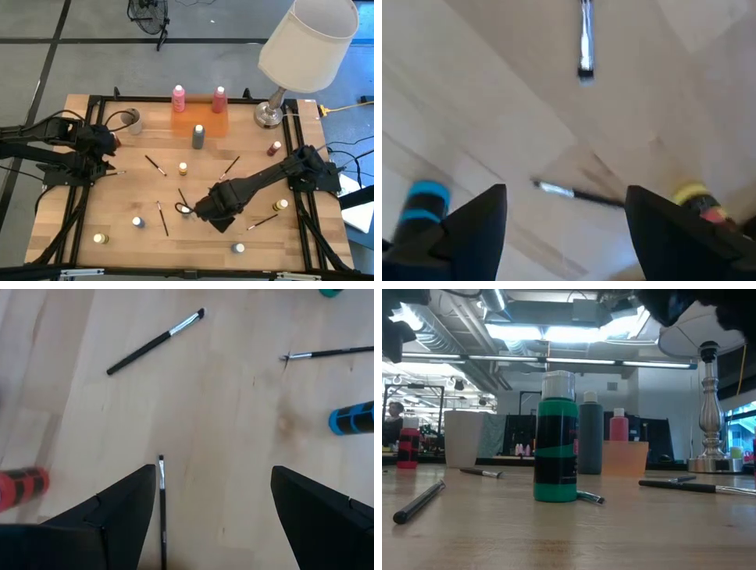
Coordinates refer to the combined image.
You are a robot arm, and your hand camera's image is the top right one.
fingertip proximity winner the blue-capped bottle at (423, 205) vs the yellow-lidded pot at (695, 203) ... blue-capped bottle
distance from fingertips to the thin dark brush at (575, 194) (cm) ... 15.2
